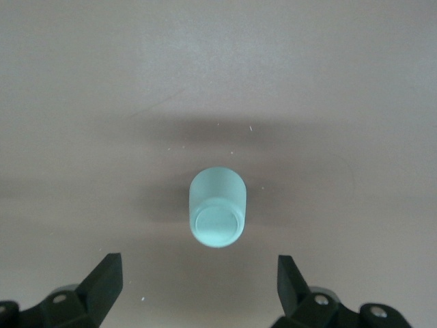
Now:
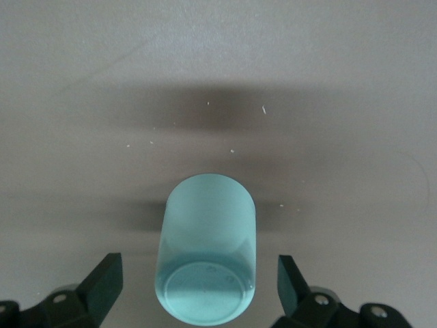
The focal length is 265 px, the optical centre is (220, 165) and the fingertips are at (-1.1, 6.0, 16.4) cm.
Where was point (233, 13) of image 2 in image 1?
[233, 75]
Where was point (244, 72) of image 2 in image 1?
[239, 106]
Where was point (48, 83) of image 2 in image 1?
[125, 111]
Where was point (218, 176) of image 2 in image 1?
[223, 168]
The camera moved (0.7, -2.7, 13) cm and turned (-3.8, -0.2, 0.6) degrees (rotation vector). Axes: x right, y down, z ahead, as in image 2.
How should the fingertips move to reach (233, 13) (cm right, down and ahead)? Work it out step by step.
Same point in image 1: (233, 75)
Lens distortion: small
Corrected for the turn = (233, 75) rotated by (3.8, 0.2, -0.6) degrees = (233, 55)
Disparity in y = 55 − 13 = 42 px
Pixels from centre = 55 − 165 = -110 px
Depth = (focal length × move down − pixels from centre × move ahead) ÷ disparity = (265 × (-2.7) − (-110) × 13) ÷ 42 = (-715.5 − (-1430)) ÷ 42 = 714.5 ÷ 42 = 17.0 cm
Right of the camera = (x − centre x) × depth ÷ focal length = (233 − 220) × 17.0 ÷ 265 = 0.8 cm
Down from the camera = (y − centre y) × depth ÷ focal length = (13 − 165) × 17.0 ÷ 265 = -9.8 cm
From the fingertips = (right, down, depth) − fingertips = (0.8, -9.8, 17.0) − (-1.1, 6.0, 16.4) = (1.9, -15.8, 0.6) cm
Is that point where the fingertips would close? no
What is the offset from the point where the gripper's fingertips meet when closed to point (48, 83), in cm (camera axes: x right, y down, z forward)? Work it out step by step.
Same point in image 1: (125, 111)
Lens distortion: small
Corrected for the turn = (125, 111) rotated by (3.8, 0.2, -0.6) degrees = (124, 94)
Disparity in x = 124 − 48 = 76 px
Pixels from centre = 124 − 220 = -96 px
Depth = (focal length × move right − pixels from centre × move ahead) ÷ disparity = (265 × 0.7 − (-96) × 13) ÷ 76 = (185.5 − (-1248)) ÷ 76 = 1433.5 ÷ 76 = 18.9 cm
Right of the camera = (x − centre x) × depth ÷ focal length = (48 − 220) × 18.9 ÷ 265 = -12.3 cm
Down from the camera = (y − centre y) × depth ÷ focal length = (83 − 165) × 18.9 ÷ 265 = -5.8 cm
From the fingertips = (right, down, depth) − fingertips = (-12.3, -5.8, 18.9) − (-1.1, 6.0, 16.4) = (-11.2, -11.8, 2.5) cm
Is that point where the fingertips would close? no
